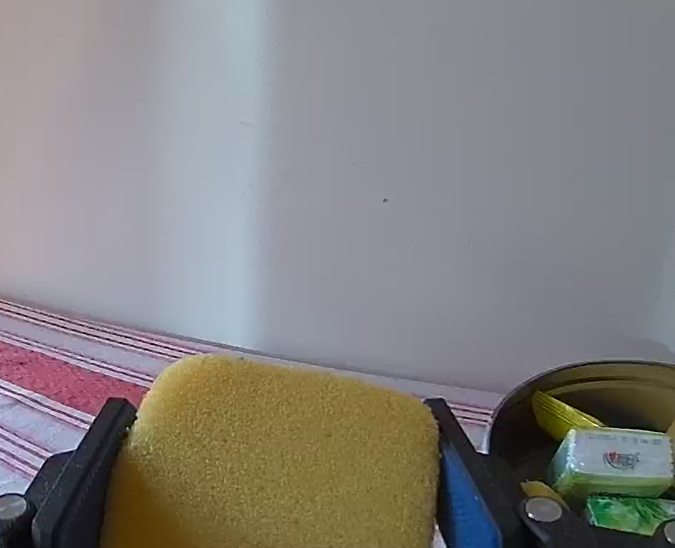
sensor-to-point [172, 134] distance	18.1 in
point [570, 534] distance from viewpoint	3.0 in
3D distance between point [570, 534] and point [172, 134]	18.5 in
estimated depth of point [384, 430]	4.4 in
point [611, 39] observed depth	15.0 in
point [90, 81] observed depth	17.9 in
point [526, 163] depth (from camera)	16.7 in
